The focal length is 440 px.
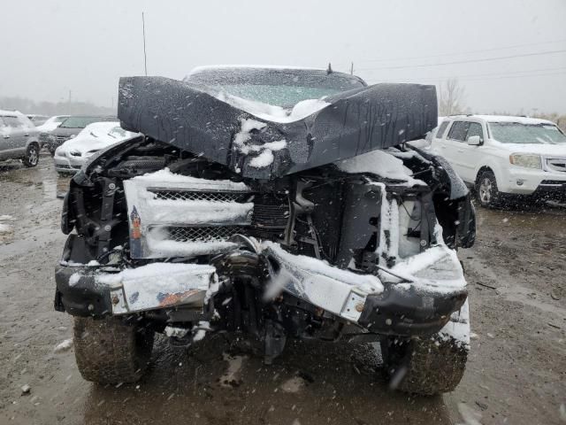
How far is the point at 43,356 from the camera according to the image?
2.86 m

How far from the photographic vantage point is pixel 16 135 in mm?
11844

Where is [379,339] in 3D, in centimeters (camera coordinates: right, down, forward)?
(50, 66, 227)

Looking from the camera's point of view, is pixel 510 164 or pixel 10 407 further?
pixel 510 164

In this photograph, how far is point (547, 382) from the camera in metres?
2.74

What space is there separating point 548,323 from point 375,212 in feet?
7.74

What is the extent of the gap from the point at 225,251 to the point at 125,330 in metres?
0.72

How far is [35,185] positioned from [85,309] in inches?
359

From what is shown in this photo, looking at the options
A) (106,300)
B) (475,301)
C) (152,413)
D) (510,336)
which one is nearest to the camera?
(106,300)

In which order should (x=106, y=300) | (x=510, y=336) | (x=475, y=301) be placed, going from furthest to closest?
(x=475, y=301) → (x=510, y=336) → (x=106, y=300)

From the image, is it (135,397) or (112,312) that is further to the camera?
(135,397)

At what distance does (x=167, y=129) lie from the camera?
2.11m

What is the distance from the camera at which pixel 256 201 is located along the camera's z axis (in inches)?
92.4

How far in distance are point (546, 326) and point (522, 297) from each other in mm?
597

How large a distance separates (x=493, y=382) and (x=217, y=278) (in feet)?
6.33

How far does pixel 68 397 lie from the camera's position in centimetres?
244

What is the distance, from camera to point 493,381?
2.74 metres

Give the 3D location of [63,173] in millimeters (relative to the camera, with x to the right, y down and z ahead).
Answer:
(-5038, -902, 10062)

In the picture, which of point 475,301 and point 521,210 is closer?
point 475,301

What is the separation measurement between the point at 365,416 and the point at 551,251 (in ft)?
14.5

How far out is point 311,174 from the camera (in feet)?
7.72

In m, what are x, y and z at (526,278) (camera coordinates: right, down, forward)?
(2.56, 0.69, 4.62)

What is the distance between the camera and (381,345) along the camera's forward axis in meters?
2.71
